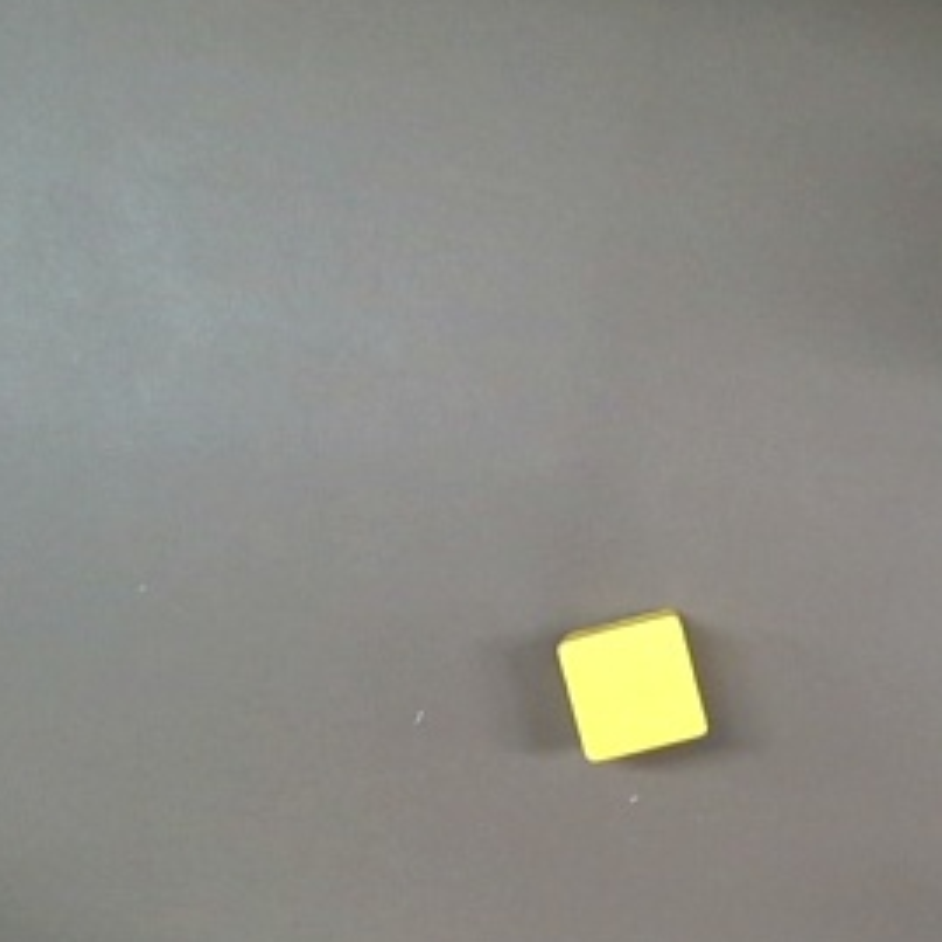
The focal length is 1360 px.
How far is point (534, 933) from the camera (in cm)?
59.5
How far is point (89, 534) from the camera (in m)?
0.578
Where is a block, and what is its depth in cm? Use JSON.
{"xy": [639, 691], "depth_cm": 53.5}
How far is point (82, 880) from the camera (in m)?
0.593
